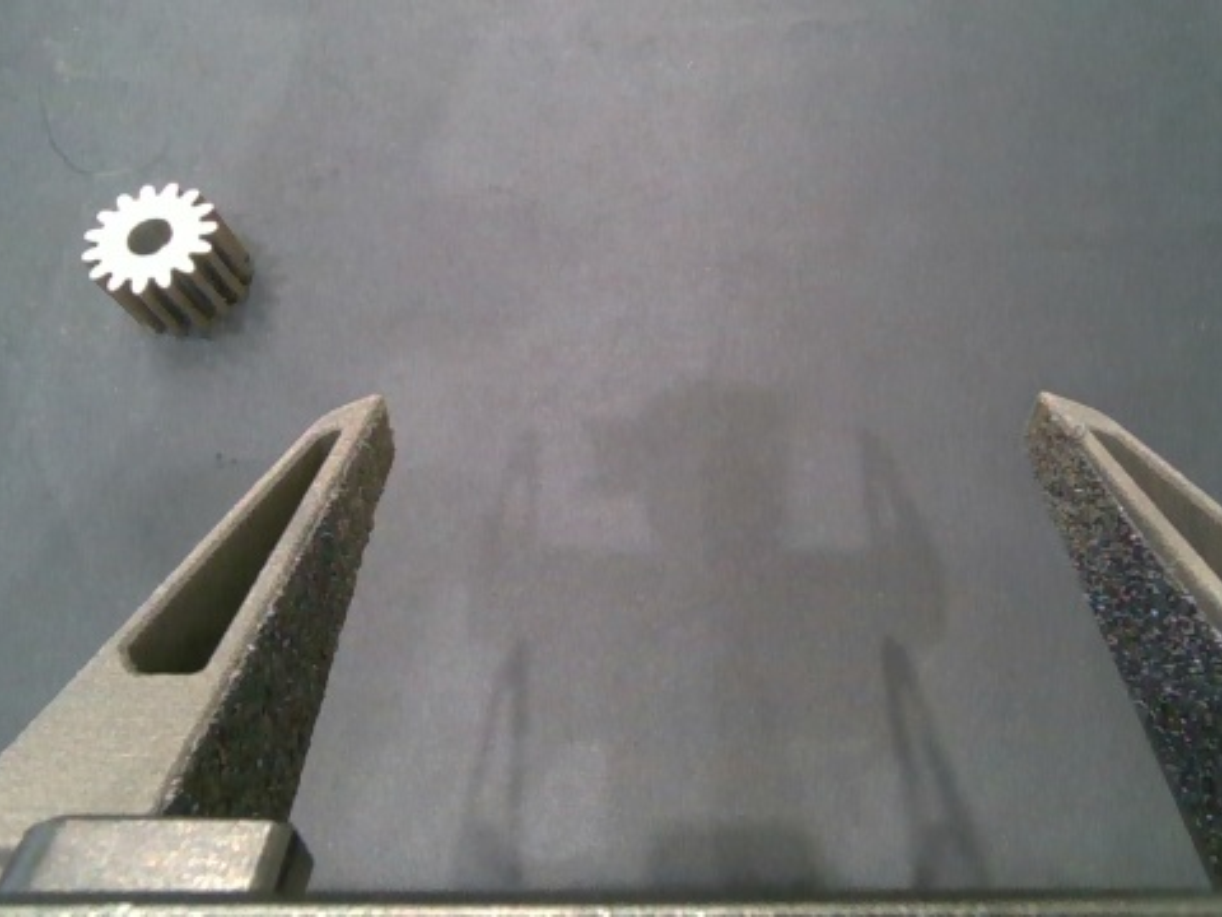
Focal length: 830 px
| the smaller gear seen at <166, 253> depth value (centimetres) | 25.5 |
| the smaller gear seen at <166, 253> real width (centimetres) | 4.5 |
